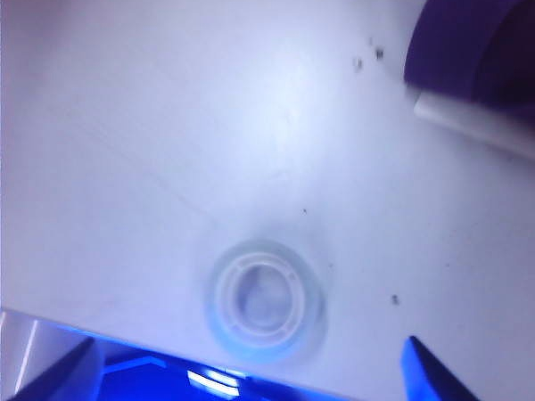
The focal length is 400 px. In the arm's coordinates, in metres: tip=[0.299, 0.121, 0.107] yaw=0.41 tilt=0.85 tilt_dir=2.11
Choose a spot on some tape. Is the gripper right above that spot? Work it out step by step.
Tape: at (260, 302)
Spot straight below the gripper: (298, 327)
Gap right in the image ≈ -0.017 m
Gap up in the image ≈ 0.009 m
Image right, in the arm's axes = (cos(yaw), sin(yaw)) = (cos(0.41), sin(0.41)) = (0.917, 0.399)
Image up, in the arm's axes = (-sin(yaw), cos(yaw)) = (-0.399, 0.917)
Move = gap right × image right + gap up × image up = -0.017 × (0.917, 0.399) + 0.009 × (-0.399, 0.917) = (-0.019, 0.001) m
Target = tip + move = (0.299, 0.121) + (-0.019, 0.001) = (0.280, 0.122) m
Length of the move = √((-0.019)² + 0.001²) = 0.019 m
Lined up (within 0.02 m)? 0.019 < 0.02, so yes
